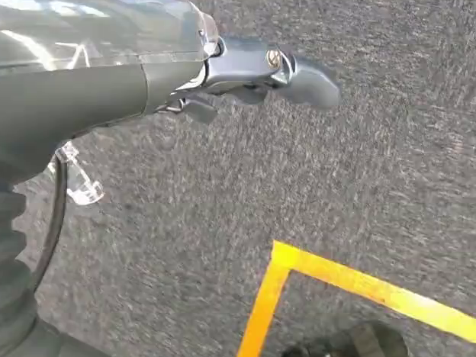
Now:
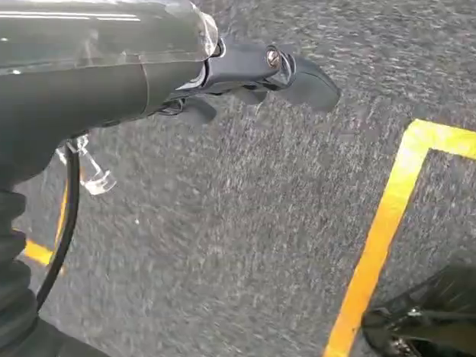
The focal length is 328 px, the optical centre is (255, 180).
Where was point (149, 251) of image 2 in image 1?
[102, 251]
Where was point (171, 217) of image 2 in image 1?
[133, 223]
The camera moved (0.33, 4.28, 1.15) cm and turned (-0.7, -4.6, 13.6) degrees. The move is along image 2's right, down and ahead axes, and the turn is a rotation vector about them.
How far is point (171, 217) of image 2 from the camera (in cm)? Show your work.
Same point in image 1: (133, 223)
Lens distortion: small
Without the rotation = (133, 223) rotated by (0.7, 4.6, -13.6) degrees = (175, 242)
Shift in y = 242 - 217 = 25 px
Pixels from centre = 242 - 180 = 62 px
Depth = (focal length × move down - pixels from centre × move ahead) / shift = (328 × 4.28 - 62 × 1.15) / 25 = (1403.84 - 71.3) / 25 = 1332.54 / 25 = 53.3 cm
